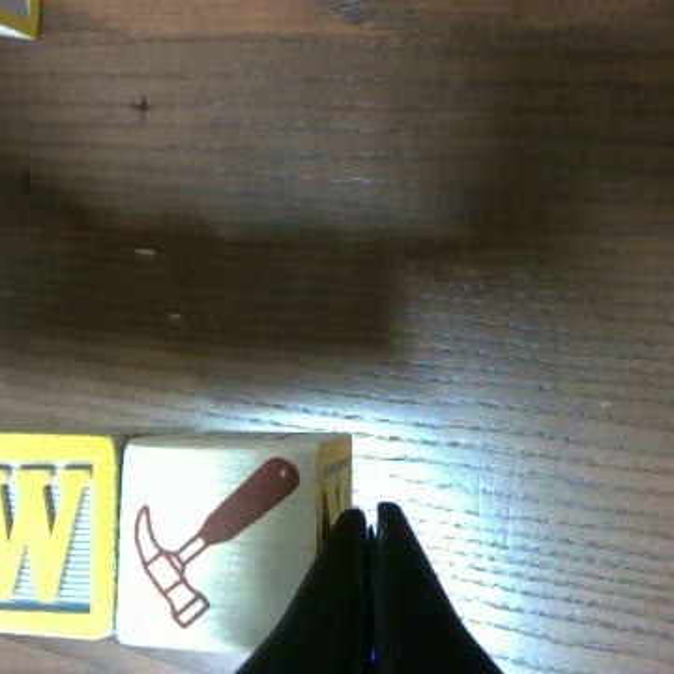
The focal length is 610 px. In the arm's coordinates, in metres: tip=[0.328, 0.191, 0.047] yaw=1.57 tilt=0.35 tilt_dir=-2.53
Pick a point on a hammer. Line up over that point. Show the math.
Hammer: at (274, 480)
Where the gripper would land: (401, 443)
Error right in the picture ≈ -0.009 m
Error up in the picture ≈ 0.016 m (measured parallel to the ground, though from here the point appears below the landing spot)
Picture right, in the arm's axes = (cos(yaw), sin(yaw)) = (cos(1.57), sin(1.57)) = (0.001, 1.000)
Picture up, in the arm's axes = (-sin(yaw), cos(yaw)) = (-1.000, 0.001)
Move = error right * picture right + error up * picture up = -0.009 * (0.001, 1.000) + 0.016 * (-1.000, 0.001) = (-0.016, -0.009) m
New position = tip + move = (0.328, 0.191) + (-0.016, -0.009) = (0.312, 0.182) m
Length of the move = sqrt((-0.016)^2 + (-0.009)^2) = 0.018 m
Lined up already (within 0.02 m)? 0.018 < 0.02, so yes
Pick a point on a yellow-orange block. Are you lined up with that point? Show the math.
Yellow-orange block: at (29, 523)
Where the gripper would land: (401, 443)
Error right in the picture ≈ -0.045 m
Error up in the picture ≈ 0.008 m (measured parallel to the ground, though from here the point appears below the landing spot)
Picture right, in the arm's axes = (cos(yaw), sin(yaw)) = (cos(1.57), sin(1.57)) = (0.001, 1.000)
Picture up, in the arm's axes = (-sin(yaw), cos(yaw)) = (-1.000, 0.001)
Move = error right * picture right + error up * picture up = -0.045 * (0.001, 1.000) + 0.008 * (-1.000, 0.001) = (-0.008, -0.045) m
New position = tip + move = (0.328, 0.191) + (-0.008, -0.045) = (0.320, 0.146) m
Length of the move = sqrt((-0.008)^2 + (-0.045)^2) = 0.046 m
Lined up (within 0.02 m)? 0.046 >= 0.02, so no
